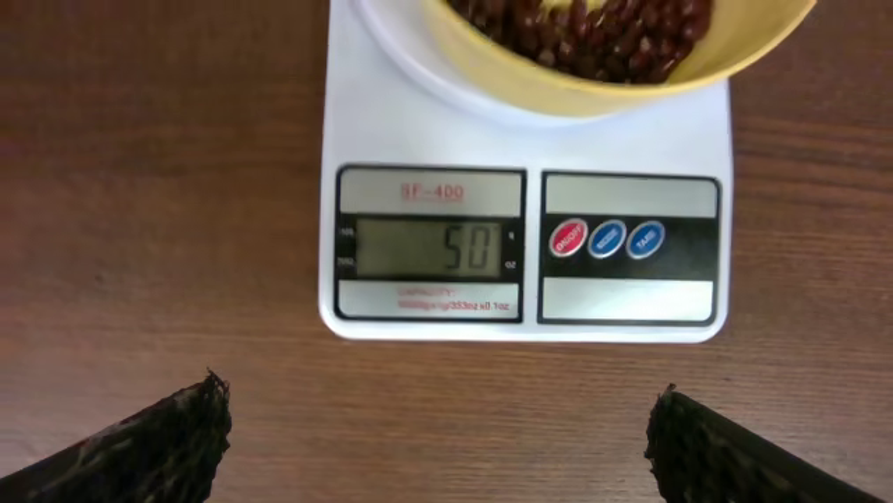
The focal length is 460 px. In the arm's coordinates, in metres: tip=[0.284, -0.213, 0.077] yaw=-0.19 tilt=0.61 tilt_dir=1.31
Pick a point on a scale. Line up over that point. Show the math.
Scale: pixel (525, 225)
Spot straight below the gripper: (433, 370)
Offset right in the image ≈ 0.032 m
Offset up in the image ≈ 0.053 m
Image right, in the arm's axes = (cos(yaw), sin(yaw)) = (cos(-0.19), sin(-0.19)) = (0.982, -0.189)
Image up, in the arm's axes = (-sin(yaw), cos(yaw)) = (0.189, 0.982)
Move = offset right × image right + offset up × image up = 0.032 × (0.982, -0.189) + 0.053 × (0.189, 0.982) = (0.041, 0.046) m
New position = tip + move = (0.284, -0.213) + (0.041, 0.046) = (0.325, -0.167) m
Length of the move = √(0.041² + 0.046²) = 0.062 m
Lined up already (within 0.02 m)? 0.062 ≥ 0.02, so no
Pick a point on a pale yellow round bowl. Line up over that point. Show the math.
Pale yellow round bowl: pixel (755, 23)
Spot straight below the gripper: (433, 370)
Offset right in the image ≈ 0.084 m
Offset up in the image ≈ 0.100 m
Image right, in the arm's axes = (cos(yaw), sin(yaw)) = (cos(-0.19), sin(-0.19)) = (0.982, -0.189)
Image up, in the arm's axes = (-sin(yaw), cos(yaw)) = (0.189, 0.982)
Move = offset right × image right + offset up × image up = 0.084 × (0.982, -0.189) + 0.100 × (0.189, 0.982) = (0.101, 0.082) m
New position = tip + move = (0.284, -0.213) + (0.101, 0.082) = (0.385, -0.131) m
Length of the move = √(0.101² + 0.082²) = 0.130 m
Lined up already (within 0.02 m)? 0.130 ≥ 0.02, so no
